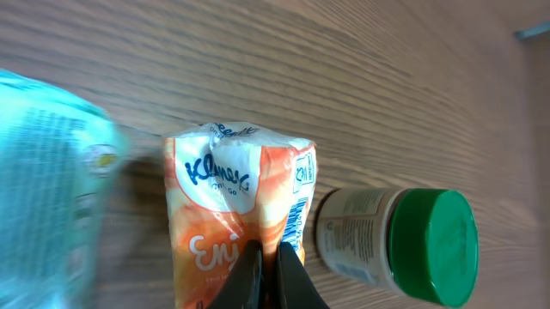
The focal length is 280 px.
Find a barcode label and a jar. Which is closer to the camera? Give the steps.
Barcode label: pixel (295, 222), depth: about 9.7 cm
Jar: pixel (396, 234), depth: about 15.5 cm
Depths: 9.7 < 15.5
Closer to the camera: barcode label
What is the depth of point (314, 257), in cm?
20.6
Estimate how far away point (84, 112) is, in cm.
10.4
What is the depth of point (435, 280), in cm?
14.2
